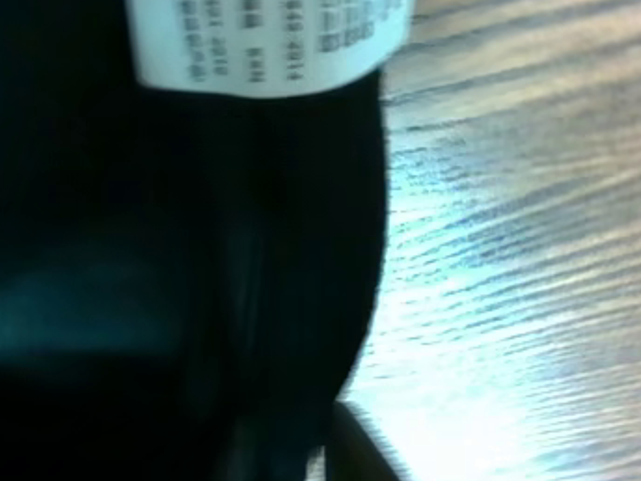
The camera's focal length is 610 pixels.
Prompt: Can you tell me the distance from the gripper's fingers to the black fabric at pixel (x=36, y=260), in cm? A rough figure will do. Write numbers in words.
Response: Eight centimetres.

